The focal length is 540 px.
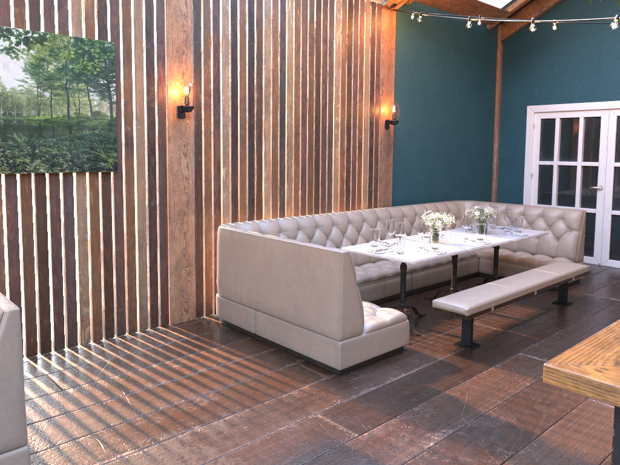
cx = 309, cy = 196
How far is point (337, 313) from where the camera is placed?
11.8 feet

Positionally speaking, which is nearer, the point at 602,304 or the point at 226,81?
the point at 226,81

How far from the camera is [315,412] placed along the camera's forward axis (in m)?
3.14

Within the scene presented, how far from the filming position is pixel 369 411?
3151 millimetres

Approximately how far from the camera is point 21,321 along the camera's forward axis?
387 centimetres

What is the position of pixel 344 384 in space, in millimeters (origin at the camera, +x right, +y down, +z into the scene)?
(224, 1234, 3508)

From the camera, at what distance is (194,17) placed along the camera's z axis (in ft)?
15.2

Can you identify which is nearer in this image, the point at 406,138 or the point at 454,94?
the point at 406,138

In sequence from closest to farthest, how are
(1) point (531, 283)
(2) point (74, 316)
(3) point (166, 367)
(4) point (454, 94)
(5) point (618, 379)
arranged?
1. (5) point (618, 379)
2. (3) point (166, 367)
3. (2) point (74, 316)
4. (1) point (531, 283)
5. (4) point (454, 94)

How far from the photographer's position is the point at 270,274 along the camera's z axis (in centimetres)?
412

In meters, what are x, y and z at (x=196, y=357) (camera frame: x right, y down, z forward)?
(-0.84, 1.19, 3.95)

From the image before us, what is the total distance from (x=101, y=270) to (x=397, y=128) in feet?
12.8

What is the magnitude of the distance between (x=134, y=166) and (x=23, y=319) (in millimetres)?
1389

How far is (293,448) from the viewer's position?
2754mm

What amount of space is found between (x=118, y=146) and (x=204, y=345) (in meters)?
1.71

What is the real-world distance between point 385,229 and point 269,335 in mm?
1395

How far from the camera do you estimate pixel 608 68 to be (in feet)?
23.2

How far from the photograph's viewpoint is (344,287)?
3.58 metres

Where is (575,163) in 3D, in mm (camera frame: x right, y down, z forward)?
(3703, -455, 7472)

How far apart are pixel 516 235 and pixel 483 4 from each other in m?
3.44

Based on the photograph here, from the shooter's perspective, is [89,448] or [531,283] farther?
[531,283]

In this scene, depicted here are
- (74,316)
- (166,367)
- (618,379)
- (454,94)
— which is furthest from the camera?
(454,94)

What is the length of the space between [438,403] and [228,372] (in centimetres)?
141
